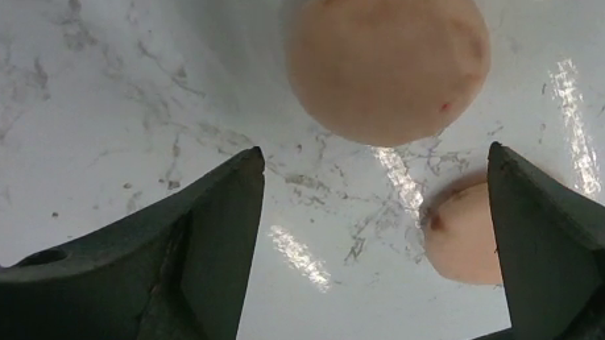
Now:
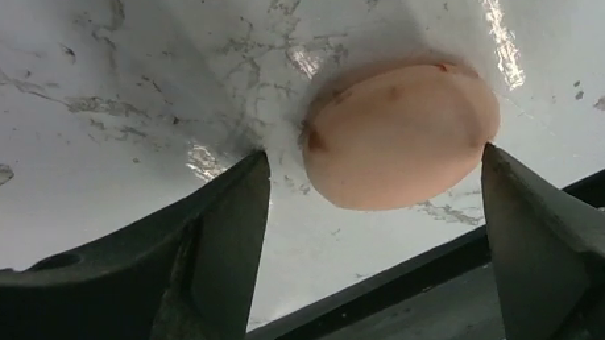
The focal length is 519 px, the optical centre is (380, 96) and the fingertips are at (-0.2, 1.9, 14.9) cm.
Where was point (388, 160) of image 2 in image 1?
[487, 245]
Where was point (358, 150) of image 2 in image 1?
[466, 234]
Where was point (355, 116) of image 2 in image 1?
[468, 210]
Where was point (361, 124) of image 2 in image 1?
[472, 216]
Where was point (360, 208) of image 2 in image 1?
[459, 281]
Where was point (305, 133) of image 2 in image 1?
[428, 217]
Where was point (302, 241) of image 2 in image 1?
[405, 302]
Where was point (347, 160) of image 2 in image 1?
[458, 240]
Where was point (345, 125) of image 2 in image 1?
[460, 215]
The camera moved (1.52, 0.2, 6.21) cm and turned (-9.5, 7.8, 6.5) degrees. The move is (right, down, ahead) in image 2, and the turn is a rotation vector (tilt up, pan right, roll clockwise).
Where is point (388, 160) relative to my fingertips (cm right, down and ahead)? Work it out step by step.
Same point in image 1: (487, 245)
Lens distortion: small
Without the rotation = (487, 245) rotated by (9.5, -7.8, -6.5) degrees = (423, 145)
Parallax in x = 423 - 388 = 35 px
Pixels from centre = 423 - 380 = 43 px
Depth = (focal length * move right - pixels from centre * move ahead) / parallax = (519 * 1.52 - 43 * 6.21) / 35 = (788.88 - 267.03) / 35 = 521.85 / 35 = 14.9 cm
Right of the camera = (x - centre x) * depth / focal length = (388 - 380) * 14.9 / 519 = 0.2 cm
Down from the camera = (y - centre y) * depth / focal length = (160 - 96) * 14.9 / 519 = 1.8 cm
From the fingertips = (right, down, depth) - fingertips = (0.2, 1.8, 14.9) - (-0.2, 1.9, 14.9) = (0.4, -0.1, 0.0) cm
Would closing now pinch that exact spot? yes
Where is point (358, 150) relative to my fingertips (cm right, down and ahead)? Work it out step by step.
Same point in image 1: (466, 234)
Lens distortion: small
Without the rotation = (466, 234) rotated by (9.5, -7.8, -6.5) degrees = (403, 138)
Parallax in x = 403 - 358 = 45 px
Pixels from centre = 403 - 380 = 23 px
Depth = (focal length * move right - pixels from centre * move ahead) / parallax = (519 * 1.52 - 23 * 6.21) / 45 = (788.88 - 142.83) / 45 = 646.05 / 45 = 14.4 cm
Right of the camera = (x - centre x) * depth / focal length = (358 - 380) * 14.4 / 519 = -0.6 cm
Down from the camera = (y - centre y) * depth / focal length = (150 - 96) * 14.4 / 519 = 1.5 cm
From the fingertips = (right, down, depth) - fingertips = (-0.6, 1.5, 14.4) - (-0.2, 1.9, 14.9) = (-0.4, -0.4, -0.5) cm
Would closing now pinch that exact spot? yes
